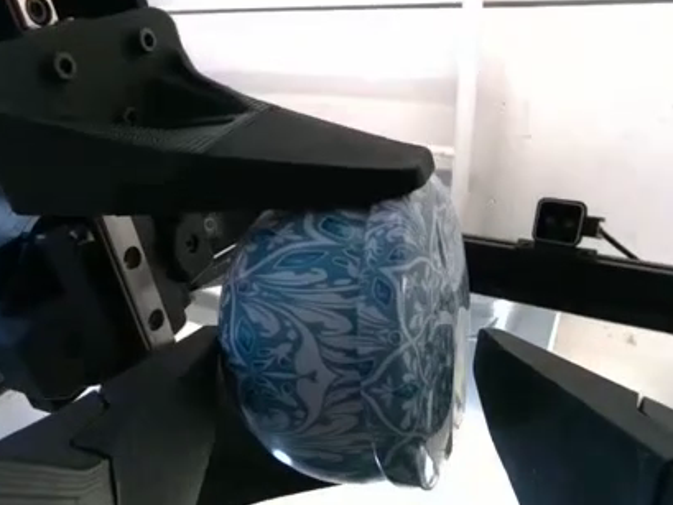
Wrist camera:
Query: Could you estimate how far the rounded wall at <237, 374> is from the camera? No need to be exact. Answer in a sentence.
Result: From where the picture was taken, the rounded wall at <237, 374> is about 10 cm away.
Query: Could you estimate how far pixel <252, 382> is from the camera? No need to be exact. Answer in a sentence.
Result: From where the picture was taken, pixel <252, 382> is about 9 cm away.
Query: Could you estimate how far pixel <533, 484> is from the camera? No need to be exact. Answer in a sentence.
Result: From where the picture was taken, pixel <533, 484> is about 9 cm away.
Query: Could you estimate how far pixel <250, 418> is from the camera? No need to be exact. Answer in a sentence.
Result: From where the picture was taken, pixel <250, 418> is about 10 cm away.
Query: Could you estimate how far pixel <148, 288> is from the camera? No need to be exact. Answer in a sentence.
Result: From where the picture was taken, pixel <148, 288> is about 14 cm away.
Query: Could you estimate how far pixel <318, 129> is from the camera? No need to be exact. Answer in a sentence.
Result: From where the picture was taken, pixel <318, 129> is about 10 cm away.
